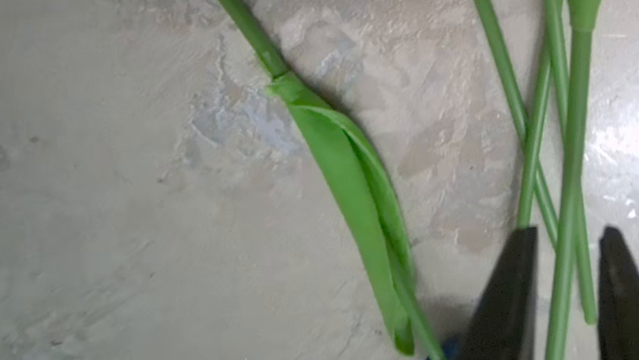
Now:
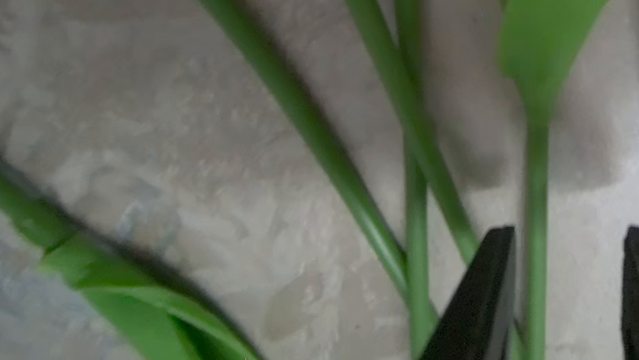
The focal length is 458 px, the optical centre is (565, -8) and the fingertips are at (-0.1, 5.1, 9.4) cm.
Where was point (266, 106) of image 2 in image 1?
out of view
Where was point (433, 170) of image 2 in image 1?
[556, 39]
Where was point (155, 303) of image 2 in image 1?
[339, 125]
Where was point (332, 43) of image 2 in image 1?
out of view
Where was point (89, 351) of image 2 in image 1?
[264, 177]
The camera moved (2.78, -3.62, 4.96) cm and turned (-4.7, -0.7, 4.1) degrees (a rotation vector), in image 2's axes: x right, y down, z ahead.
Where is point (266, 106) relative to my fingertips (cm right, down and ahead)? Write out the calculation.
Same point in image 1: out of view, so can't triangulate
Depth ≈ 10.1 cm
Right of the camera = (x - centre x) * depth / focal length = (266 - 565) * 10.1 / 458 = -6.6 cm
Down from the camera = (y - centre y) * depth / focal length = (106 - (-8)) * 10.1 / 458 = 2.5 cm
Offset = (right, down, depth) - fingertips = (-6.6, 2.5, 10.1) - (-0.1, 5.1, 9.4) = (-6.5, -2.6, 0.7) cm
Between the fingers? no
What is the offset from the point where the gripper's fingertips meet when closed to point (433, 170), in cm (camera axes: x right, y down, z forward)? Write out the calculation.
Same point in image 1: (556, 39)
Lens distortion: small
Corrected for the turn = (556, 39) rotated by (4.7, 0.7, -4.1) degrees = (564, 2)
Disparity in y = 2 - 170 = -168 px
Pixels from centre = 2 - (-8) = 10 px
Depth = (focal length * move down - pixels from centre * move ahead) / disparity = (458 * (-3.62) - 10 * 4.96) / (-168) = (-1657.96 - 49.6) / (-168) = -1707.56 / (-168) = 10.2 cm
Right of the camera ≈ -2.9 cm
Down from the camera ≈ 3.7 cm
Offset = (right, down, depth) - fingertips = (-2.9, 3.7, 10.2) - (-0.1, 5.1, 9.4) = (-2.8, -1.4, 0.8) cm
Between the fingers? maybe
